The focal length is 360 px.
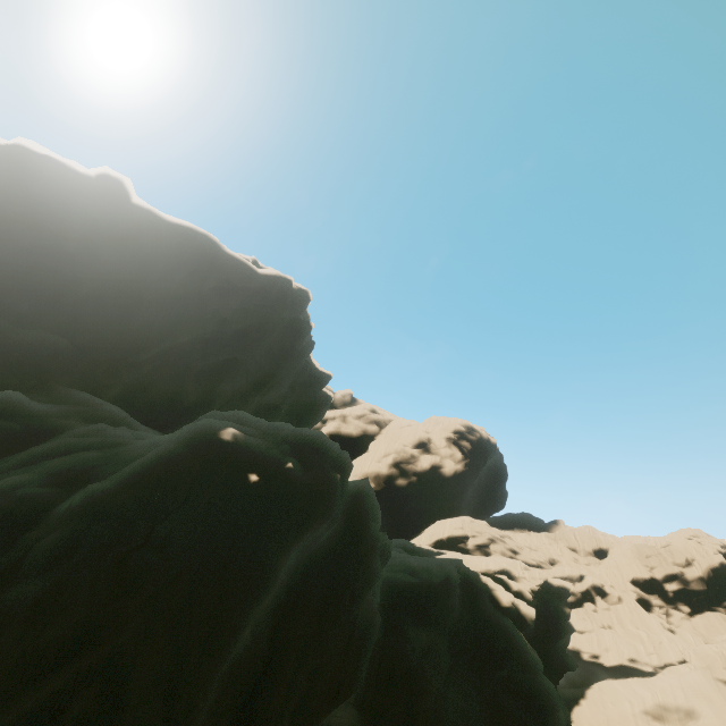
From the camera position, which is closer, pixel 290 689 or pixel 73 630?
pixel 73 630

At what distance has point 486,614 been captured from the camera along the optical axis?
74.4 feet

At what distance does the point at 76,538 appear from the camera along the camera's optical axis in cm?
959

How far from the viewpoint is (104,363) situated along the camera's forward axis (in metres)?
25.2

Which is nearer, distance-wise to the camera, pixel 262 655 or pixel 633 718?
pixel 262 655

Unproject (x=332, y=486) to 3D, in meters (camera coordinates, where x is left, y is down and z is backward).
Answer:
(1.23, 5.05, -14.89)

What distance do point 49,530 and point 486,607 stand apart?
2373cm

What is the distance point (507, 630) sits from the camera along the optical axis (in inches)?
876

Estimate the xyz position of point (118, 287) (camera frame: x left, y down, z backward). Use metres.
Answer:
(18.48, -5.70, -27.44)

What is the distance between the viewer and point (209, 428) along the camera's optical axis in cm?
1359

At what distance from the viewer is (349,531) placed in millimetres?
16906

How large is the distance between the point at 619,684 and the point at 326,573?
45747 mm

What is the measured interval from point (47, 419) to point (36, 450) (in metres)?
4.05

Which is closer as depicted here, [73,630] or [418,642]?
[73,630]

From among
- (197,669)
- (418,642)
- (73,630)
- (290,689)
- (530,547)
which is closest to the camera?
(73,630)

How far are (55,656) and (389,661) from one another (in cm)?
1532

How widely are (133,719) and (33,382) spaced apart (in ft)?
70.0

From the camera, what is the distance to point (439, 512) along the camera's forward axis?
7919 centimetres

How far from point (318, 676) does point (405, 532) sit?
68.7m

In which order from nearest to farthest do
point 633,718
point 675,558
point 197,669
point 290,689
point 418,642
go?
point 197,669 < point 290,689 < point 418,642 < point 633,718 < point 675,558

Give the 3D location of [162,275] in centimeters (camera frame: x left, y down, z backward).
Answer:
(1581, -694, -2866)

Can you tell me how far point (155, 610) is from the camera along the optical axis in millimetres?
9086

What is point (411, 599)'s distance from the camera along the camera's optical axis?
67.5ft
